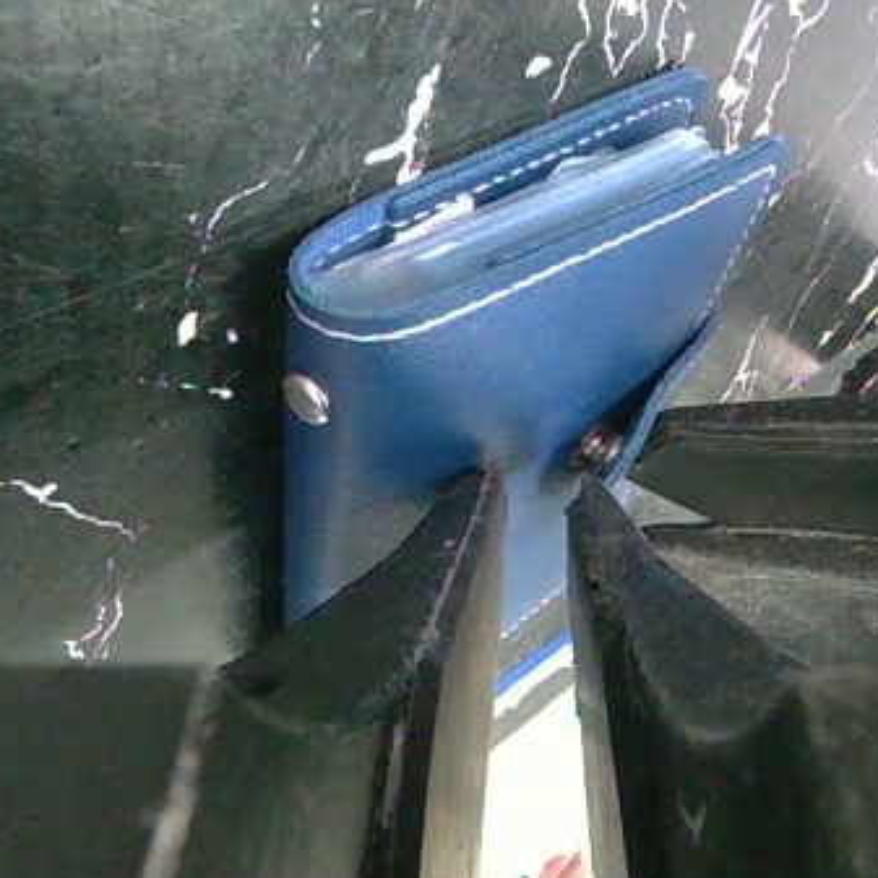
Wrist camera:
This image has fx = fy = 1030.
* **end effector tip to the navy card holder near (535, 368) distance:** 0.025 m
